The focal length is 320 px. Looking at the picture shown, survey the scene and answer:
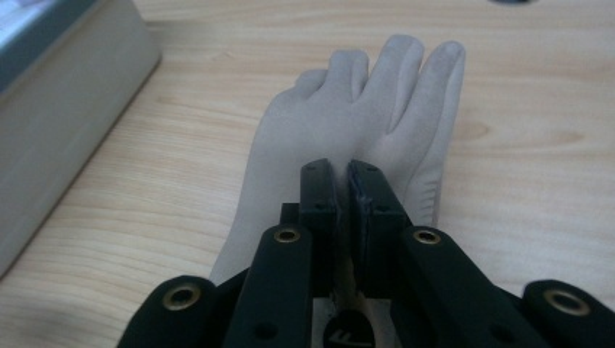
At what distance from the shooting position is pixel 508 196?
6.88 inches

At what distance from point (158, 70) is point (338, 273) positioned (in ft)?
0.922

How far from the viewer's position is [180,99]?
0.265 metres

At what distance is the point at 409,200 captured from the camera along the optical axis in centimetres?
14.1

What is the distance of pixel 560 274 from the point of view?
0.491 ft

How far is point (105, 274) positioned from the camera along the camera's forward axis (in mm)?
187

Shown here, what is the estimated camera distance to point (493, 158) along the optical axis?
189 millimetres

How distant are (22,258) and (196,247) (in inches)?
4.69

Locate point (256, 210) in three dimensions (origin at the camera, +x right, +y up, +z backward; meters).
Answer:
(-0.022, -0.016, -0.134)

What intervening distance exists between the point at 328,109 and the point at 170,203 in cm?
12.9

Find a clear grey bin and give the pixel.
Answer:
(65,123)

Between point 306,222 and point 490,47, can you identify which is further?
point 490,47

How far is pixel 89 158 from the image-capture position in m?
0.242

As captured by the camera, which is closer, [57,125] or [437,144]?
[437,144]

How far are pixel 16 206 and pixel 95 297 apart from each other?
0.079 meters

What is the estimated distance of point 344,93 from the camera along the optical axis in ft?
0.514

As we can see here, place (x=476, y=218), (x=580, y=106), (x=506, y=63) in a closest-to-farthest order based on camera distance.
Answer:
(x=476, y=218) → (x=580, y=106) → (x=506, y=63)

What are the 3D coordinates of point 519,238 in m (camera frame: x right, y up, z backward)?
(0.110, -0.034, -0.161)
